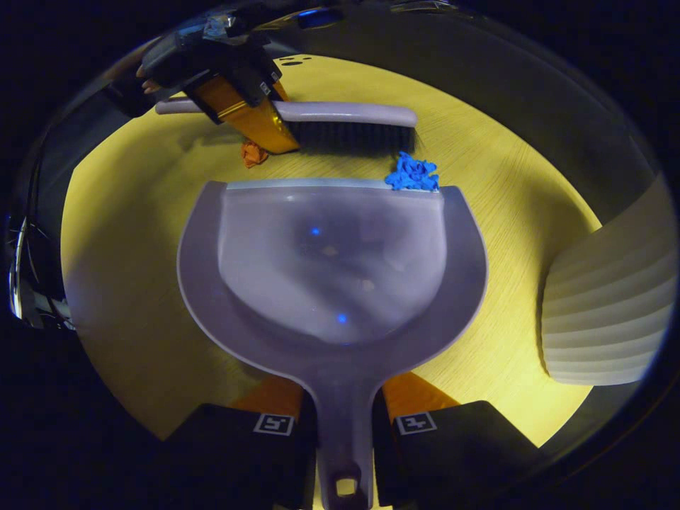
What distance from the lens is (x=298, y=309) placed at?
157mm

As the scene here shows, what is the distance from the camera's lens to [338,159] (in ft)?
0.72

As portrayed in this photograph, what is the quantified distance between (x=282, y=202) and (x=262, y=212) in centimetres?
1.9

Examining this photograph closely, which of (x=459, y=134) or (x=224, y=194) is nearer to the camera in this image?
(x=224, y=194)

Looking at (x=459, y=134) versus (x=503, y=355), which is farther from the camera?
(x=459, y=134)

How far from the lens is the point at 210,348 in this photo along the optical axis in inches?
5.98

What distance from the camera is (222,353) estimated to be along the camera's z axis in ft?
0.50

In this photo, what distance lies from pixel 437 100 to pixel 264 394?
48.3 cm

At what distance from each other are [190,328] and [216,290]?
59 millimetres

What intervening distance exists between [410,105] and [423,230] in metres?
0.26

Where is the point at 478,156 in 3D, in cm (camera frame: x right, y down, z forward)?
(18.0, -14.8, 23.0)

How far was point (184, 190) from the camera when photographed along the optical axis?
21.0 cm

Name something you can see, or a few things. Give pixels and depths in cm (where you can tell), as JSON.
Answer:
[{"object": "broom", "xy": [340, 120]}, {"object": "dustpan", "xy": [333, 268], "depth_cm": 16.9}]

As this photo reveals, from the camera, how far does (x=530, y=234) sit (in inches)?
7.47

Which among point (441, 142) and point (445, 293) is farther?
point (441, 142)

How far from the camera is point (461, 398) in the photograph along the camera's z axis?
13.4cm

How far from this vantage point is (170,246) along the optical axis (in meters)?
0.19

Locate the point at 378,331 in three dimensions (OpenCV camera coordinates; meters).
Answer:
(0.028, 0.062, 0.152)
